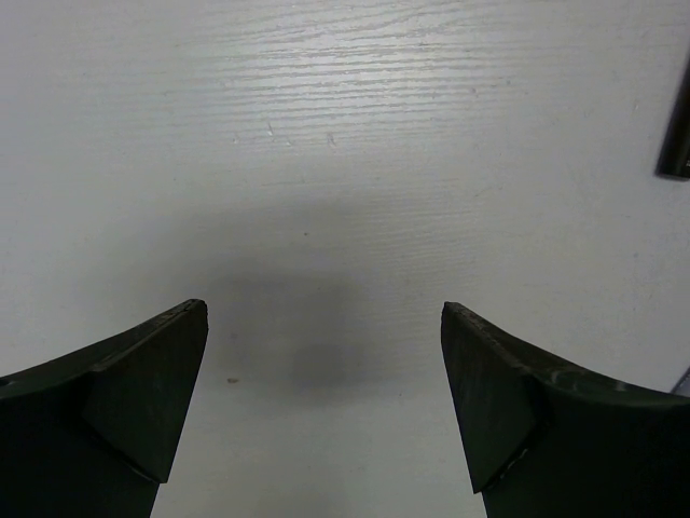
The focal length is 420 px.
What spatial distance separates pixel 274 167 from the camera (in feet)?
0.742

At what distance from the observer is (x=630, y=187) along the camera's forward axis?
239 mm

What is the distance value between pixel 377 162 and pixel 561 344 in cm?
16.2

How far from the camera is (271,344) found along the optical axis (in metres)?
0.253

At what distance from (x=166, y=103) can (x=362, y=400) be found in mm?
204

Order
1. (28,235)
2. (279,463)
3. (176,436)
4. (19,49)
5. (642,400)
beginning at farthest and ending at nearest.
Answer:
(279,463) → (28,235) → (19,49) → (176,436) → (642,400)

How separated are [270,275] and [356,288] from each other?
50 mm

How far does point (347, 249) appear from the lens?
24.0 centimetres

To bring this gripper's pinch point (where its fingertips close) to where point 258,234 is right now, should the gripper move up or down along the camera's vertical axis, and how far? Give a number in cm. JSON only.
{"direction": "up", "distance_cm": 3.2}

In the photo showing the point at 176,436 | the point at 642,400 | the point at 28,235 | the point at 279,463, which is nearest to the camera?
the point at 642,400

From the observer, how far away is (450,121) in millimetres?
225

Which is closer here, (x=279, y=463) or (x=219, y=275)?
(x=219, y=275)

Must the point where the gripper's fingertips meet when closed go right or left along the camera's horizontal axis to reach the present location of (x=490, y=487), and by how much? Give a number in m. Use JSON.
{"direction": "right", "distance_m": 0.042}

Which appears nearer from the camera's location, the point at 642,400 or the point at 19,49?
the point at 642,400

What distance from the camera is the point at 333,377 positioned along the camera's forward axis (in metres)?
0.261

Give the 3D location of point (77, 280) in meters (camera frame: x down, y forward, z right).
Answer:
(0.010, 0.236, -0.146)

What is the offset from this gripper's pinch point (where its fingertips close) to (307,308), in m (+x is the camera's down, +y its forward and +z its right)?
(0.010, 0.099, -0.012)

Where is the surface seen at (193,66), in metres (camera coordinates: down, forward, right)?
(-0.099, 0.211, -0.072)

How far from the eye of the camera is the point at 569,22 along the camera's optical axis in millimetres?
215

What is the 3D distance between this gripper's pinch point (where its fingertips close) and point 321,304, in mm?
99

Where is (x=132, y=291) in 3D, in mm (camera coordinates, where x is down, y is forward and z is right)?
(16, 240, -117)

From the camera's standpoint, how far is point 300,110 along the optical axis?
0.719 ft

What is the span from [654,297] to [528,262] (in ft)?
0.285

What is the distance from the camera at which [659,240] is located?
0.249 metres

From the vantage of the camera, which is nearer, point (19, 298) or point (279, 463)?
point (19, 298)

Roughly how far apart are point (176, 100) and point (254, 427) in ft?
0.645
